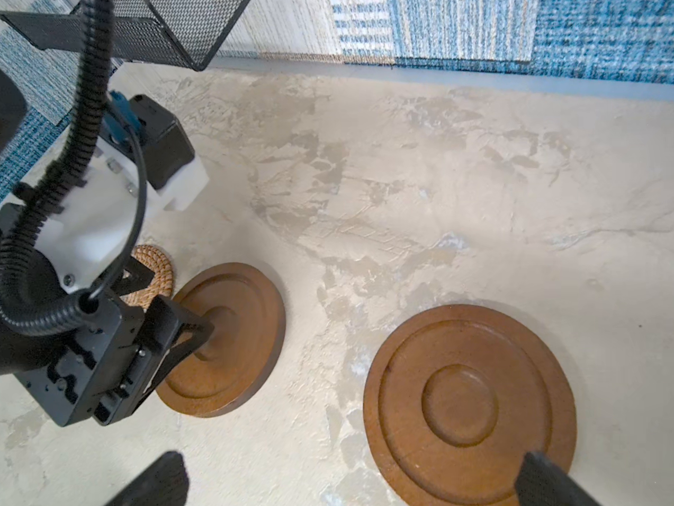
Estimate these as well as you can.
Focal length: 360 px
Query: Relative to the hand, does the smaller brown coaster seen at (232,295) fall on the left or right?
Result: Left, as far as I can tell.
Query: remaining TCP advance to the smaller brown coaster seen at (232,295)?
Result: Something like 17.9 centimetres.
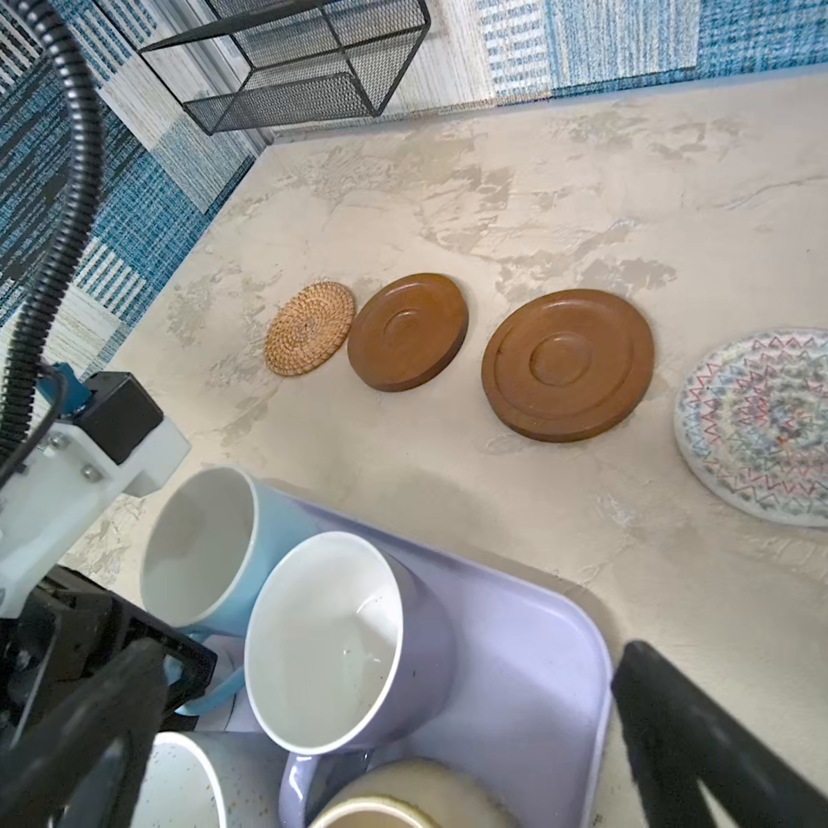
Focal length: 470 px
Query: Relative to the hand, does the tray seen at (519,728) fall on the left or right?
Result: Right, as far as I can tell.
Query: remaining TCP advance to the tray seen at (519,728)?
Result: Something like 8.0 centimetres.
